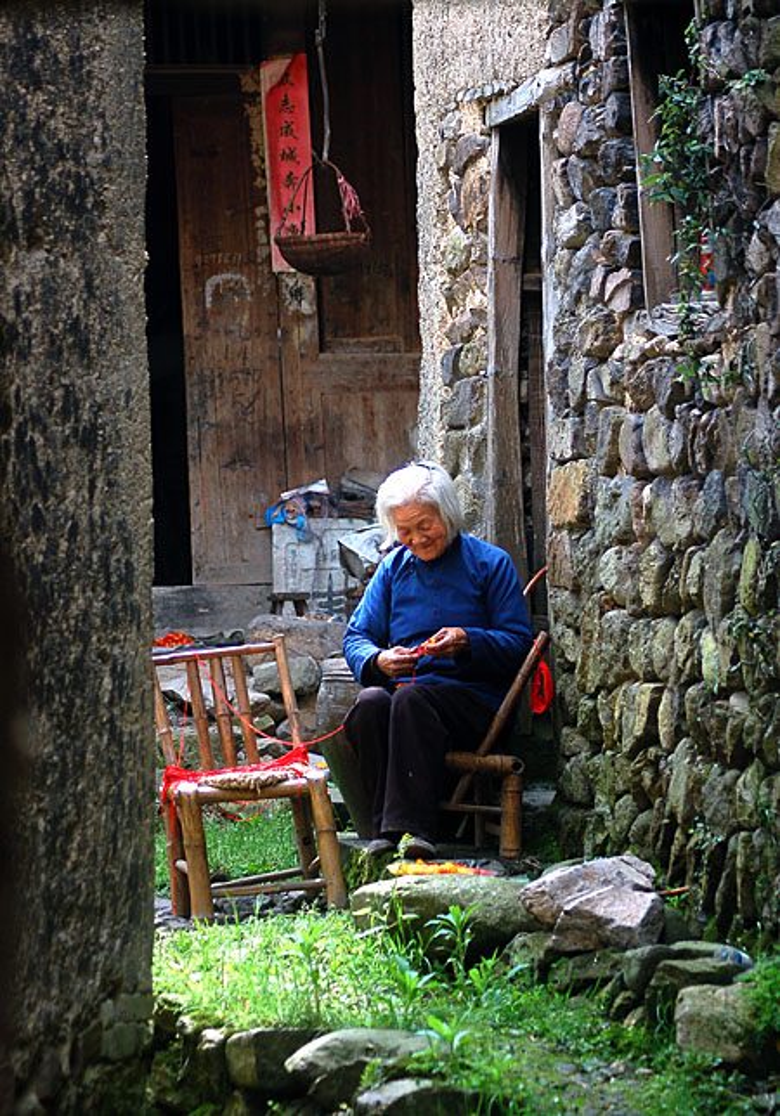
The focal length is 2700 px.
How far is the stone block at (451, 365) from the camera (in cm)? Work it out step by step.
Opposite edges: (452, 346), (450, 386)
Actual size ≈ 16.4 cm
Size in the image = √((452 − 450)² + (386 − 346)²) = 40 px
Distance from the camera = focal length × actual size / size in the image = 2700 × 16.4 / 40 = 1107.0 cm
